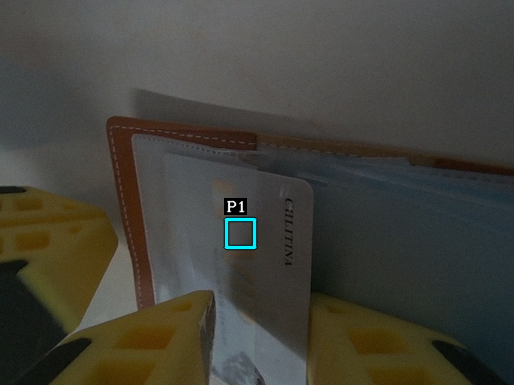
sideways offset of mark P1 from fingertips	Left: 0.006 m.
